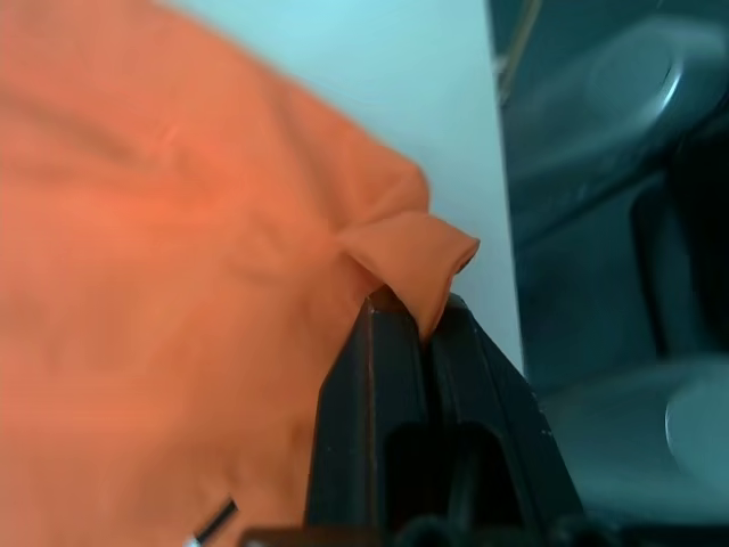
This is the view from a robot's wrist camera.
Operator: Relative to point (621, 422), how far back does point (572, 123) sit? (in m)
Robot: approx. 0.070 m
Operator: Relative to the shorts at (415, 256), how far back does point (292, 239) sit? (in m)
Robot: approx. 0.026 m
Operator: Find the distance between point (216, 48) and the camera. (in m)
Robot: approx. 0.135 m
Operator: How far away does point (275, 125) sit from the point where this was shot? (in m)
Robot: approx. 0.121 m
Operator: What distance separates point (293, 136) from the camera? (in m)
Robot: approx. 0.119 m
